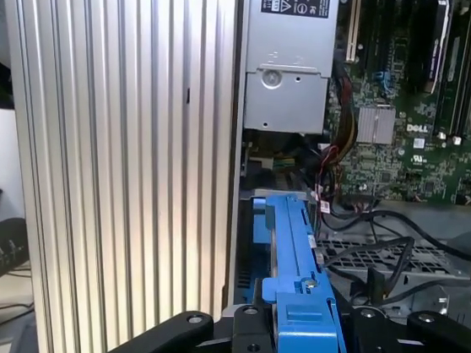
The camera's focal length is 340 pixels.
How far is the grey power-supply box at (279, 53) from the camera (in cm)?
26.8
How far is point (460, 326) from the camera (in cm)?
10.1
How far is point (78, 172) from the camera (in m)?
0.474
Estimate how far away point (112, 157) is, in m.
0.463
